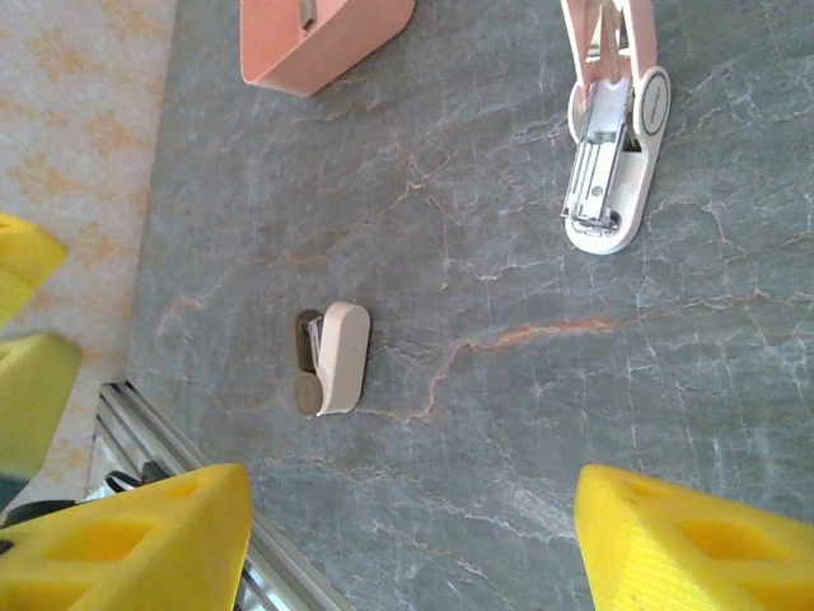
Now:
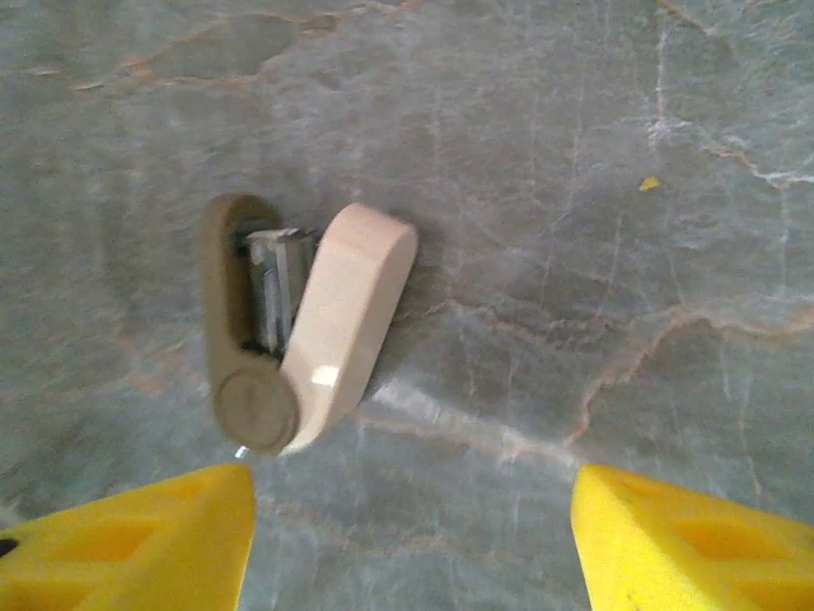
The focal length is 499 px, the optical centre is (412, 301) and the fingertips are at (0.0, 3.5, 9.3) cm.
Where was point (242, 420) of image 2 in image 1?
[302, 400]
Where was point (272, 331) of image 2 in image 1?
[314, 362]
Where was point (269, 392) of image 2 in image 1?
[311, 387]
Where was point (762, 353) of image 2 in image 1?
[488, 357]
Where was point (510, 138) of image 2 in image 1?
[401, 272]
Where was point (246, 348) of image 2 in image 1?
[305, 370]
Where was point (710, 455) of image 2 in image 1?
[476, 410]
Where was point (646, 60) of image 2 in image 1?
[440, 236]
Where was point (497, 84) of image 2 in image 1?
[397, 250]
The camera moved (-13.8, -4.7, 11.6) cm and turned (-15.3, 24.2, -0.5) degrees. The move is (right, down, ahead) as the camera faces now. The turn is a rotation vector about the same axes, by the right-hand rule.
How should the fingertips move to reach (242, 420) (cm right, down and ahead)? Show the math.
Match in image 1: (302, 400)
Lens distortion: small
Without the rotation = (302, 400) rotated by (15.3, -24.2, 0.5) degrees = (44, 268)
Disparity in x = 44 - 242 = -198 px
Pixels from centre = 44 - 412 = -368 px
Depth = (focal length * move right - pixels from centre * move ahead) / disparity = (499 * (-13.8) - (-368) * 11.6) / (-198) = (-6886.2 - (-4268.8)) / (-198) = -2617.4 / (-198) = 13.2 cm
Right of the camera = (x - centre x) * depth / focal length = (242 - 412) * 13.2 / 499 = -4.5 cm
Down from the camera = (y - centre y) * depth / focal length = (420 - 301) * 13.2 / 499 = 3.1 cm
From the fingertips = (right, down, depth) - fingertips = (-4.5, 3.1, 13.2) - (0.0, 3.5, 9.3) = (-4.5, -0.4, 3.9) cm
Between the fingers? no
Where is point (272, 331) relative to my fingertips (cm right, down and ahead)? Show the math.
Match in image 1: (314, 362)
Lens distortion: small
Without the rotation = (314, 362) rotated by (15.3, -24.2, 0.5) degrees = (56, 222)
Disparity in x = 56 - 272 = -216 px
Pixels from centre = 56 - 412 = -356 px
Depth = (focal length * move right - pixels from centre * move ahead) / disparity = (499 * (-13.8) - (-356) * 11.6) / (-216) = (-6886.2 - (-4129.6)) / (-216) = -2756.6 / (-216) = 12.8 cm
Right of the camera = (x - centre x) * depth / focal length = (272 - 412) * 12.8 / 499 = -3.6 cm
Down from the camera = (y - centre y) * depth / focal length = (331 - 301) * 12.8 / 499 = 0.8 cm
From the fingertips = (right, down, depth) - fingertips = (-3.6, 0.8, 12.8) - (0.0, 3.5, 9.3) = (-3.6, -2.7, 3.5) cm
Between the fingers? no
